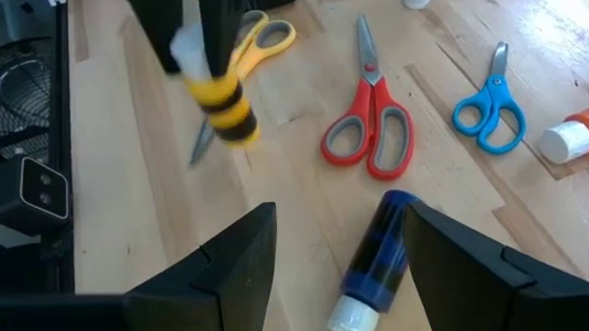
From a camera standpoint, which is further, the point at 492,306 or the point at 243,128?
the point at 243,128

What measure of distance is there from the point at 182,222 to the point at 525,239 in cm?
25.3

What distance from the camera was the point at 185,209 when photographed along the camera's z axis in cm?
29.3

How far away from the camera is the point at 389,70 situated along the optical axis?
1.094 feet

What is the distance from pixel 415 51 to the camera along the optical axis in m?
0.341

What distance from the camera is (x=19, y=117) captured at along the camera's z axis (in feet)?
3.411

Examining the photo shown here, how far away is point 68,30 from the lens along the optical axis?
1.441 ft

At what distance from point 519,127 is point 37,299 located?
32.4cm

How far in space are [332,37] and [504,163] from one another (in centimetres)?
20.5

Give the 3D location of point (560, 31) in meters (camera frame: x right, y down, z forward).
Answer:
(0.257, -0.129, 0.327)

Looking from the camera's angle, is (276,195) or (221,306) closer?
(221,306)

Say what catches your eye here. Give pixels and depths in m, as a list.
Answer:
- white cap (354, 320): 0.207 m

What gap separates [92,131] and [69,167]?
0.041 meters

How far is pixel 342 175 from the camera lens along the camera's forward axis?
28.6 cm

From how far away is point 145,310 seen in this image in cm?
3.9

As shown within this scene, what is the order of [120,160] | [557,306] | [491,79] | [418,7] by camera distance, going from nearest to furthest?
[557,306] → [491,79] → [120,160] → [418,7]

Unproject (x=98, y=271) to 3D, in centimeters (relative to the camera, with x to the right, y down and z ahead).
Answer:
(-14.8, 8.0, 27.8)

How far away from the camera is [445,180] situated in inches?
10.63
